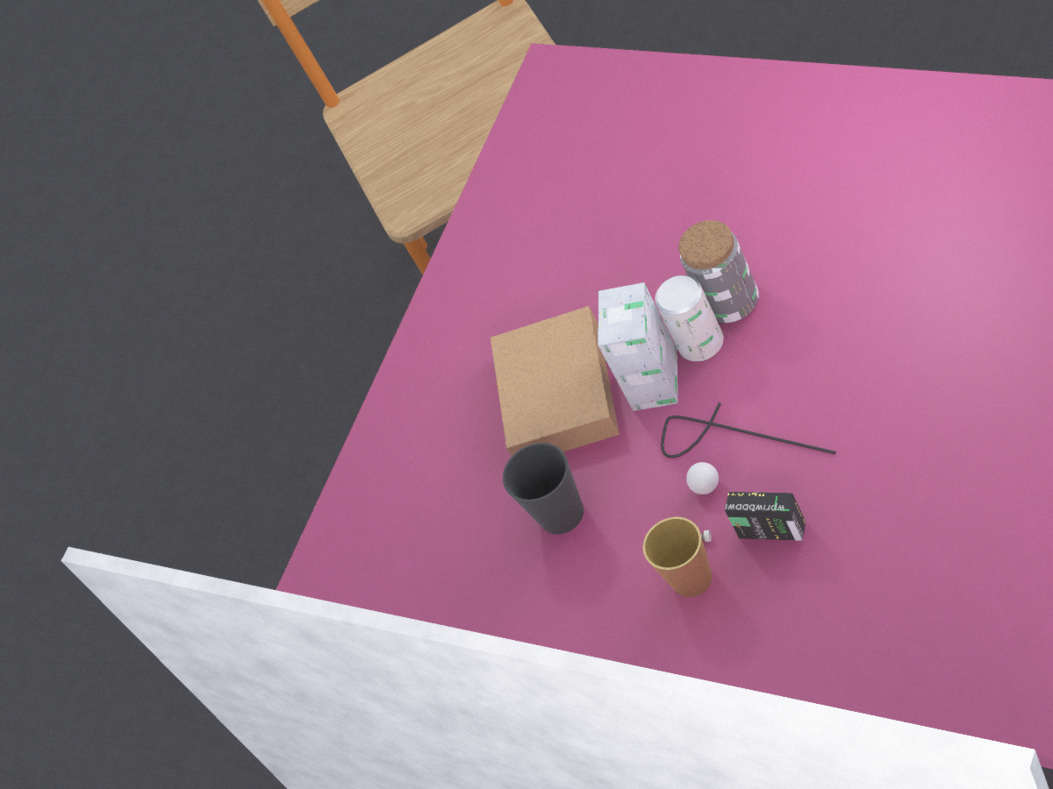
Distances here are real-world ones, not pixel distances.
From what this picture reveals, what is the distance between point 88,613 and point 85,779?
0.361m

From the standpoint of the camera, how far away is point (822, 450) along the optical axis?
299.1cm

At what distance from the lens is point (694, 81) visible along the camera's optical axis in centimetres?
344.2

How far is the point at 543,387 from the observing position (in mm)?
3150

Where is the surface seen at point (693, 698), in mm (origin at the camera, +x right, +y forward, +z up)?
(175, 2375, -319)

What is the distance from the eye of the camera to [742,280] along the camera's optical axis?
3.107 metres

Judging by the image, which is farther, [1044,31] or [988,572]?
[1044,31]

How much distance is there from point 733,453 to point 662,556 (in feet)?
0.651

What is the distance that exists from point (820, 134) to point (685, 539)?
2.344ft

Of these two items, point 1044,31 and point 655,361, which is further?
point 1044,31

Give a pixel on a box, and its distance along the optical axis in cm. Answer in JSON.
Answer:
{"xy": [765, 515], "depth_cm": 289.4}

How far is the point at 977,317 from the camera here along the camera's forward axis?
3.031 meters

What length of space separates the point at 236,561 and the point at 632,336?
5.106 feet

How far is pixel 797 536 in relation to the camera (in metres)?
2.921

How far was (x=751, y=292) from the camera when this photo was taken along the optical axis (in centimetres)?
313.8

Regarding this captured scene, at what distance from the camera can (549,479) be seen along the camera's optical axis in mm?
3068

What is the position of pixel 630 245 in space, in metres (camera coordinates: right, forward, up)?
(0.152, 3.304, 0.218)
